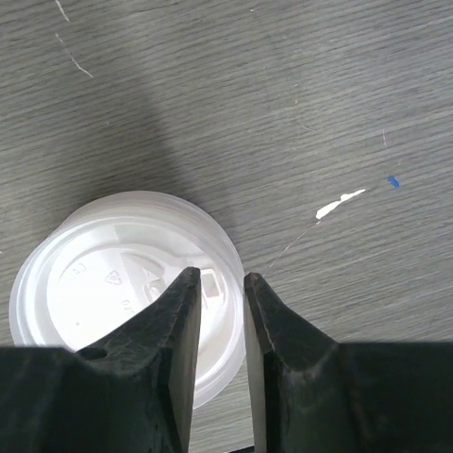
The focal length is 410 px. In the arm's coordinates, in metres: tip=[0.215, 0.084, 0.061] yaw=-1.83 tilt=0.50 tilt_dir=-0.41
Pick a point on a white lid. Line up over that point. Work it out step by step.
White lid: at (102, 268)
Going straight down, the gripper lands at: (218, 266)
Offset right in the picture: about -0.045 m
Offset up in the picture: about -0.001 m
Picture right, in the arm's axes = (cos(yaw), sin(yaw)) = (cos(-1.83), sin(-1.83)) = (-0.256, -0.967)
Picture up, in the arm's axes = (-sin(yaw), cos(yaw)) = (0.967, -0.256)
Move = offset right * picture right + offset up * picture up = -0.045 * (-0.256, -0.967) + (-0.001) * (0.967, -0.256) = (0.011, 0.044) m
Target = tip + move = (0.215, 0.084) + (0.011, 0.044) = (0.226, 0.128) m
Distance to move = sqrt(0.011^2 + 0.044^2) = 0.045 m
Lined up already (within 0.02 m)? 0.045 >= 0.02, so no
